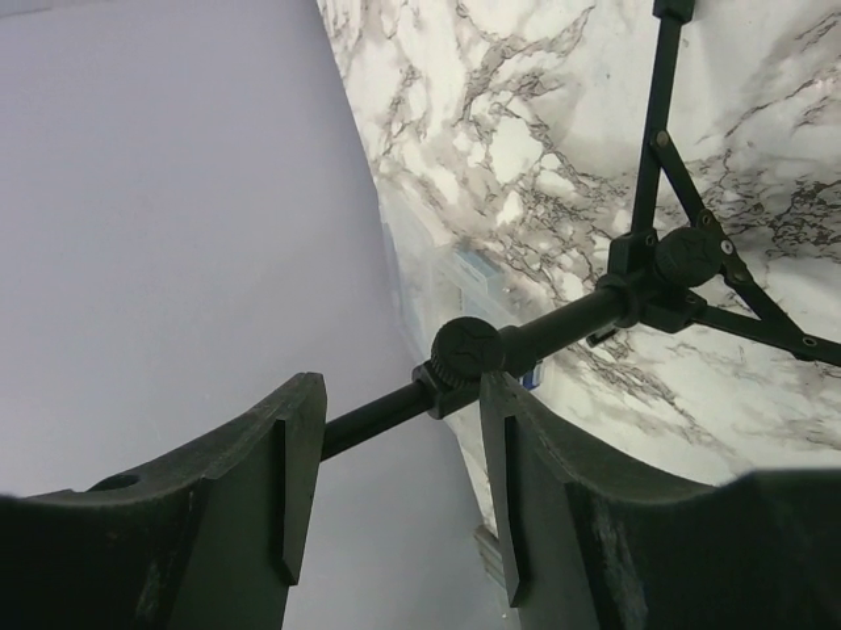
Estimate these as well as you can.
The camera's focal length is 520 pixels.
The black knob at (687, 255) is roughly 24 mm across.
